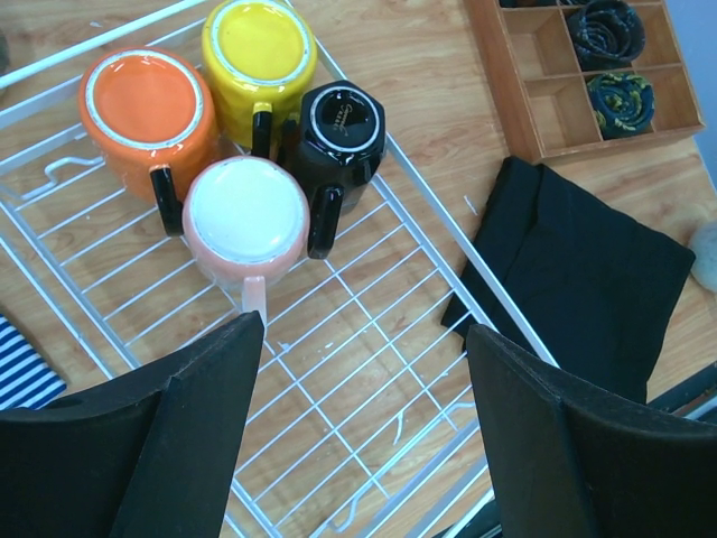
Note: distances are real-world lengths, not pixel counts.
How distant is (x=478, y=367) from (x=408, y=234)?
337 millimetres

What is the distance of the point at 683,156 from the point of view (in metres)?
0.595

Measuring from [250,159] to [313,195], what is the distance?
0.055 m

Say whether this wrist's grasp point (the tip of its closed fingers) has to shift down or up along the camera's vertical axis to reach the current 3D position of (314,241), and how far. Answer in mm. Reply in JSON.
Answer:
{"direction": "up", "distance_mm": 42}

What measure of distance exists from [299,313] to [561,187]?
0.317 metres

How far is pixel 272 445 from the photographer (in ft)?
1.291

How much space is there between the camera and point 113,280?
1.238 feet

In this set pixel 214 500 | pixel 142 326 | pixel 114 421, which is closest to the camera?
pixel 114 421

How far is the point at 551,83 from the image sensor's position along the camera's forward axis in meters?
0.503

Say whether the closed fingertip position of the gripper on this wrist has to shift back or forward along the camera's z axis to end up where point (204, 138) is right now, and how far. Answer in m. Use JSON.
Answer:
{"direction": "forward", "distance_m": 0.144}

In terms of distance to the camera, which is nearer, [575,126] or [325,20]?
[325,20]

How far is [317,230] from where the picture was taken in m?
0.329

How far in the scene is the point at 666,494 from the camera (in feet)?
0.178

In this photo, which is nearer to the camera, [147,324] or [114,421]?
[114,421]

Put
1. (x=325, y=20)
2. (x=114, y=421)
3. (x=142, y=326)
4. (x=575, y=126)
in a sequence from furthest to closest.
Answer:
1. (x=575, y=126)
2. (x=325, y=20)
3. (x=142, y=326)
4. (x=114, y=421)

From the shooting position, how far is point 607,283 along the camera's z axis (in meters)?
0.493

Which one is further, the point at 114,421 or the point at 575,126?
the point at 575,126

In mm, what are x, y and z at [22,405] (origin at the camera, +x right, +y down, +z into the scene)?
(-267, 103, 336)

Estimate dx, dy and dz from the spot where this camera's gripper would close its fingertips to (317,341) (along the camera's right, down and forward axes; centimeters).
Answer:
(-4.5, 4.7, 27.0)

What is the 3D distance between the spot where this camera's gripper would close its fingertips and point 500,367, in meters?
0.052

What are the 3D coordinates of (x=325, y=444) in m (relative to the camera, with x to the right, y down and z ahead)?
(-0.037, 0.160, 0.407)

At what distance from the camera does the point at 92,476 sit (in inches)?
2.38

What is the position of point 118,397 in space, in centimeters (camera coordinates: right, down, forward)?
(-4.4, 2.2, 7.7)

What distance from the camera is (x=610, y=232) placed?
50.1cm

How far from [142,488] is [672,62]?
0.720 m

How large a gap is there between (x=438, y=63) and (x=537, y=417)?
500 mm

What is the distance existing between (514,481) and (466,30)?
1.802ft
